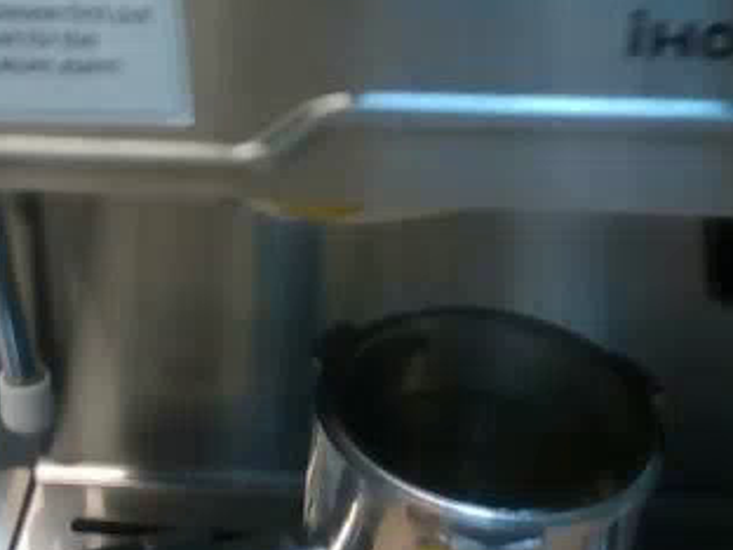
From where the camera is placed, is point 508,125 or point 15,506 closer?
point 508,125

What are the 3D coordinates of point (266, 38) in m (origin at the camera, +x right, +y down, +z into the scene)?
(-0.011, -0.027, 0.162)

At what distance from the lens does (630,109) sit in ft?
0.547

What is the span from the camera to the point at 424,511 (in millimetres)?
240

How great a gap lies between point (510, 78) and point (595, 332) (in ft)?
0.579

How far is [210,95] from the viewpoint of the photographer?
16.8 cm

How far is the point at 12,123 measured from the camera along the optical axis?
0.172m

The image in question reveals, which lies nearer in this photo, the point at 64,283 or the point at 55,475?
the point at 64,283

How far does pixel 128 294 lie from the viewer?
1.097ft

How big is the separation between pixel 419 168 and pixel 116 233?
0.163 metres

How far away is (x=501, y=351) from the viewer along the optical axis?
29.2 cm

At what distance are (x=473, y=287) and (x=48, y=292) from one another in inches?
3.92

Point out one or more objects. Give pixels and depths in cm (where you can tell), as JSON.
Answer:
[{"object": "metal holder", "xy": [482, 468]}, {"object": "steam wand", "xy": [1, 292], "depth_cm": 32.9}]

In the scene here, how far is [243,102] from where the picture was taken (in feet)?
0.552

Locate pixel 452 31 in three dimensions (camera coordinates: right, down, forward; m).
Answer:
(0.010, -0.027, 0.161)

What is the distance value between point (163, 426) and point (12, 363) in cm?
4.3

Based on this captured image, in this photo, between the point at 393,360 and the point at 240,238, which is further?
the point at 240,238

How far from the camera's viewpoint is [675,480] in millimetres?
362
